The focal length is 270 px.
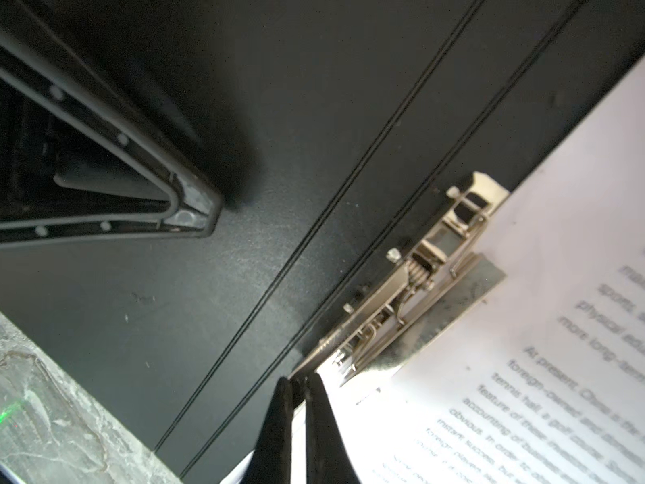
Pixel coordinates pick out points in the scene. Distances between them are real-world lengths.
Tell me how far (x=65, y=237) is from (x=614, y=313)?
0.16m

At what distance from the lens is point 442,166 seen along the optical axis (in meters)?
0.09

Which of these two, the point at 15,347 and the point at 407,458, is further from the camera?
the point at 15,347

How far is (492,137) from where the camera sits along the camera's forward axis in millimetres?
83

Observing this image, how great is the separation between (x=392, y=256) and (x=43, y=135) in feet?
0.40

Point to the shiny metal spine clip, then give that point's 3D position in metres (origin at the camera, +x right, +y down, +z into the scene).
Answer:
(419, 285), at (0.031, 0.013, 0.093)

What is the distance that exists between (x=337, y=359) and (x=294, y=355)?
0.064 ft

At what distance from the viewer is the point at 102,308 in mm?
128

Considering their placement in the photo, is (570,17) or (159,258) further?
(159,258)

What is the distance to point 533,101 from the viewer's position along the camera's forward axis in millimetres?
79

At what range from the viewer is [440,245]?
9.2 cm

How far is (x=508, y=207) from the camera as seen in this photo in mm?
86

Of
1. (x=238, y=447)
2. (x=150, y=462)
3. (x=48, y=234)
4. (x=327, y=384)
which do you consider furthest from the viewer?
(x=150, y=462)

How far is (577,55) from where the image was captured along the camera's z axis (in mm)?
75

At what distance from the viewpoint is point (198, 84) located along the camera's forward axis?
9.1cm

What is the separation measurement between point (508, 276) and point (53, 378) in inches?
9.60

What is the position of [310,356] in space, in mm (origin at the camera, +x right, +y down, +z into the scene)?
(-6, 44, 112)

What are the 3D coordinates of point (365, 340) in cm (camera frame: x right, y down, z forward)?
(1.5, 3.4, 10.4)
